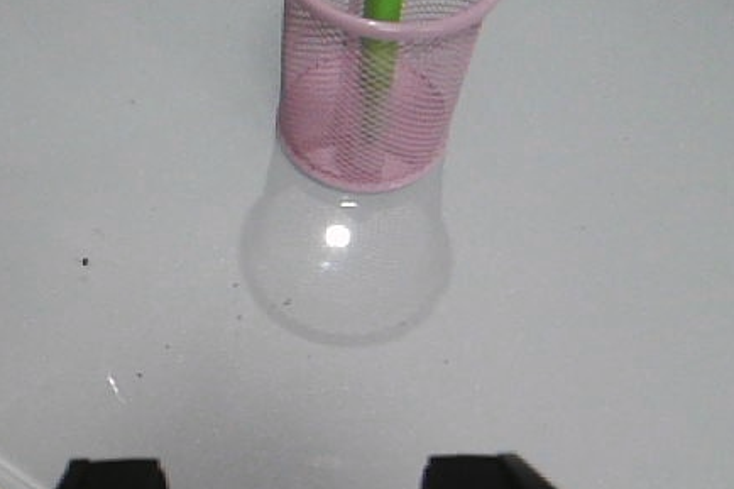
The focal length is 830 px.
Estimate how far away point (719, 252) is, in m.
0.366
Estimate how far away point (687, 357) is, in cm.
34.1
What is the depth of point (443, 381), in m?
0.333
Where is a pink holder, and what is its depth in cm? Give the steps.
Location: (369, 87)
Edge pixels: (283, 49), (472, 49)
Size in the image = 472 - 283 = 189 px
Actual size ≈ 7.3 cm
Depth = focal length × actual size / size in the image = 830 × 7.3 / 189 = 32.1 cm
